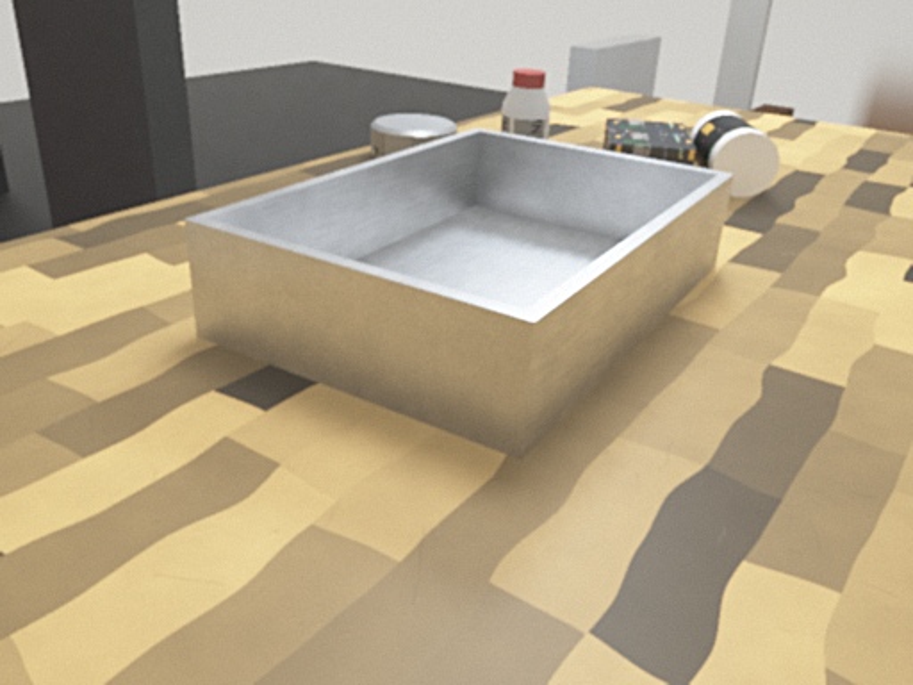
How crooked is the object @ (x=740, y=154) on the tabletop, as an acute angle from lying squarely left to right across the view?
Approximately 89°
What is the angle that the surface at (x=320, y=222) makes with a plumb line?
Approximately 0°
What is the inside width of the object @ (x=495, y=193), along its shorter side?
Approximately 0.19m
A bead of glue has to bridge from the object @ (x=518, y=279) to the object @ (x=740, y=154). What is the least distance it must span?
Approximately 0.18m
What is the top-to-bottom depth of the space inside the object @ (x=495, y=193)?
Approximately 0.06m
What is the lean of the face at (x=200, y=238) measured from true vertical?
Approximately 0°
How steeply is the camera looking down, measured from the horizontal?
Approximately 27°
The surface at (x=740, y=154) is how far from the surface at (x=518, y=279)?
Approximately 0.32m
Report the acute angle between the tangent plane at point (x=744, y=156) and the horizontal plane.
Approximately 90°
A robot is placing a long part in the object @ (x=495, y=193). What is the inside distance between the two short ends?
Approximately 0.28m
